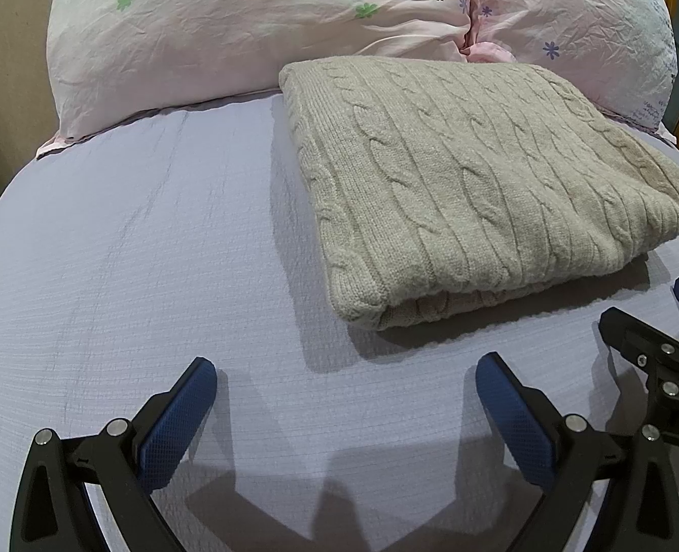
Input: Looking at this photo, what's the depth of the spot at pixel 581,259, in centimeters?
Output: 11.2 cm
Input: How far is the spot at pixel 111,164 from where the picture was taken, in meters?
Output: 0.209 m
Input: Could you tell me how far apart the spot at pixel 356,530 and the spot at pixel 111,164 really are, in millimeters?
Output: 306 mm
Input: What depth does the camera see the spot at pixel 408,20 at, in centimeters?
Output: 22.9 cm
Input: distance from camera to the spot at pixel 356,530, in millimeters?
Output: 84 mm
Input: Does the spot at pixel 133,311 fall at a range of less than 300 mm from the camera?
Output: yep
